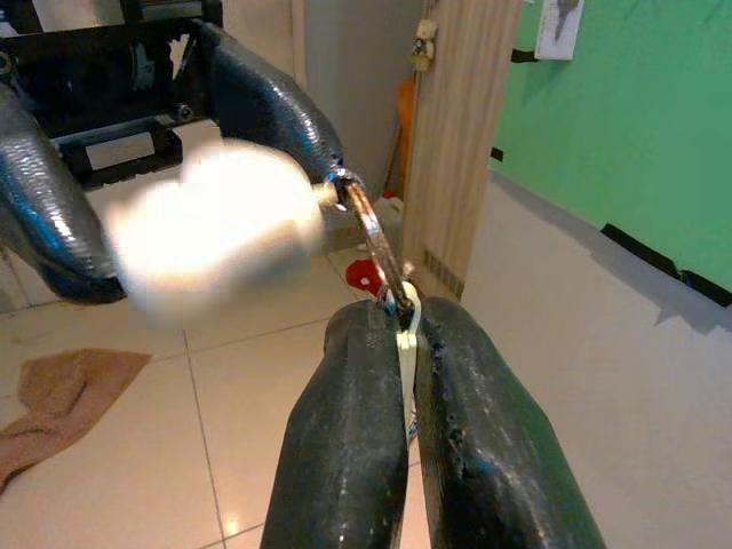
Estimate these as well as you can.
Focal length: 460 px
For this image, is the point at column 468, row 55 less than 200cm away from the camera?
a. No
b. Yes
b.

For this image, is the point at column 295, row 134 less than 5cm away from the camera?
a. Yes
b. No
b.

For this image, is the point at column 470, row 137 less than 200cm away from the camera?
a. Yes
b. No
a.

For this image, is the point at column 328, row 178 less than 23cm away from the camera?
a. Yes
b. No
a.

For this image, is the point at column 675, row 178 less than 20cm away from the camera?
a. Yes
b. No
b.

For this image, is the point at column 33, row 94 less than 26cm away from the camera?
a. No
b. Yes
b.

